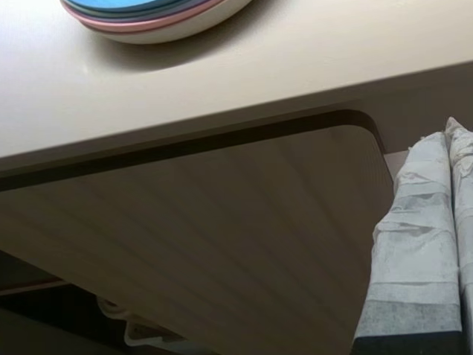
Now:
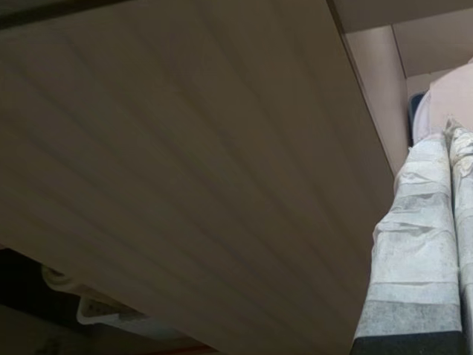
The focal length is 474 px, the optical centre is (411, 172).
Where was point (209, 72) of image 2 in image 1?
[288, 186]
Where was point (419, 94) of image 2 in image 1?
hidden
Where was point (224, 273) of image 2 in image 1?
[269, 310]
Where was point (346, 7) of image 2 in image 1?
[391, 141]
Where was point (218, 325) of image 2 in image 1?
[255, 349]
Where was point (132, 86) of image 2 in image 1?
[229, 195]
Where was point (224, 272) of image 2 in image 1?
[270, 309]
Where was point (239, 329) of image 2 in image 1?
[272, 352]
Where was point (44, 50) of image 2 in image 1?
[171, 176]
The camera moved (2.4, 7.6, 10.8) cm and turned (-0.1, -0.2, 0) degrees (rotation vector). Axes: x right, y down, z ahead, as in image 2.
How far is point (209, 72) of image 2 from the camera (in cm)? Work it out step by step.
Same point in image 1: (288, 186)
Lens distortion: small
Corrected for the turn = (288, 186) rotated by (0.1, 0.2, 0) degrees = (290, 185)
Shift in y = 185 - 72 = 113 px
Pixels from centre = 185 - 172 = 13 px
Depth = (focal length * move down - pixels from centre * move ahead) / shift = (474 * 7.6 - 13 * 10.8) / 113 = (3602.4 - 140.4) / 113 = 3462 / 113 = 30.6 cm
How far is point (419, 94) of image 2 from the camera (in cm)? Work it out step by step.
Same point in image 1: hidden, so can't triangulate
Depth ~ 70.4 cm
